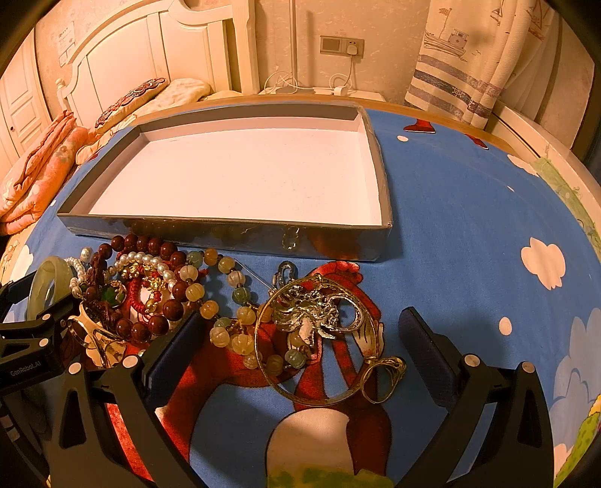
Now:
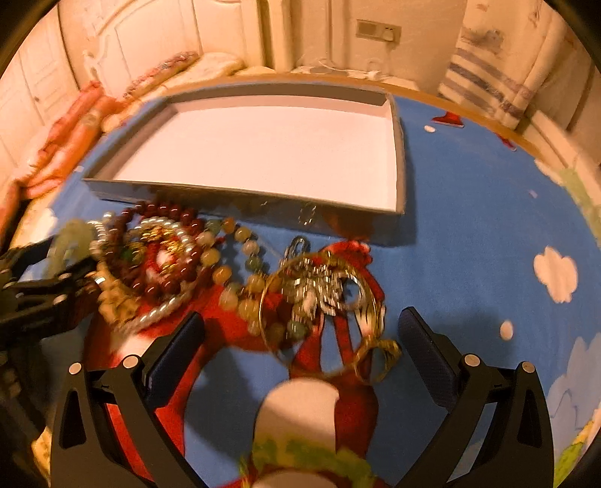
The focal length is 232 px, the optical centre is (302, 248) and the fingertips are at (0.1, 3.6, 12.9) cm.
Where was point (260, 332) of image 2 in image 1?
[257, 365]
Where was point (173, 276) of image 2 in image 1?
[158, 314]
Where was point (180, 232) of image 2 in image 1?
[160, 267]
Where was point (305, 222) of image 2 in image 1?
[289, 247]
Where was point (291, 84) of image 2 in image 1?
[260, 105]
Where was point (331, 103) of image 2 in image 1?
[302, 121]
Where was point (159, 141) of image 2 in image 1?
[131, 171]
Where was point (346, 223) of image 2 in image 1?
[332, 243]
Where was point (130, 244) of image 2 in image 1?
[110, 282]
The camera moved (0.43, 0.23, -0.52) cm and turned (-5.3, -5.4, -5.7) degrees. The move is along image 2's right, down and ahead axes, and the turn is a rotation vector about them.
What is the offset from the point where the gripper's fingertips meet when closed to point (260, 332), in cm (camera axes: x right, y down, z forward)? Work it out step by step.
In image 1: (257, 365)
Lens distortion: too large to triangulate
Estimated depth ≈ 10.6 cm
Right of the camera ≈ -2.0 cm
Down from the camera ≈ 4.1 cm
Offset = (right, down, depth) − fingertips = (-2.0, 4.1, 10.6) − (0.1, 3.6, 12.9) = (-2.1, 0.5, -2.3) cm
If I closed now, would that point be between the fingertips? maybe
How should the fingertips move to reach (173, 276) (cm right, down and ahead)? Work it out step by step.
In image 1: (158, 314)
Lens distortion: too large to triangulate
Estimated depth ≈ 11.5 cm
Right of the camera ≈ -7.2 cm
Down from the camera ≈ 1.6 cm
Offset = (right, down, depth) − fingertips = (-7.2, 1.6, 11.5) − (0.1, 3.6, 12.9) = (-7.3, -2.0, -1.4) cm
If I closed now, would that point be between the fingertips? no
